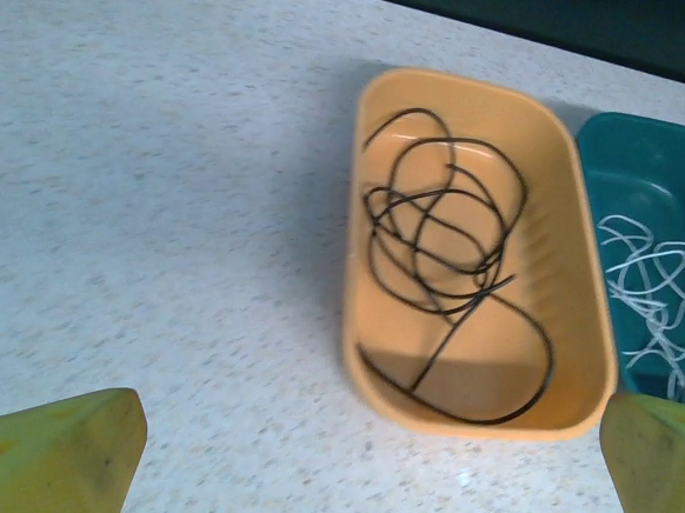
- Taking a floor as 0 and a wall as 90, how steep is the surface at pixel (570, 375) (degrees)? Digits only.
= 84
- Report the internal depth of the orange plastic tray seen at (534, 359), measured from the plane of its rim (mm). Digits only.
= 63
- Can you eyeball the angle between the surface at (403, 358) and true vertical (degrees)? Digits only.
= 89
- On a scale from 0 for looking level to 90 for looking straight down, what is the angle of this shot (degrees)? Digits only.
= 64
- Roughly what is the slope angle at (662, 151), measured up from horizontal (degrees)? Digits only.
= 82
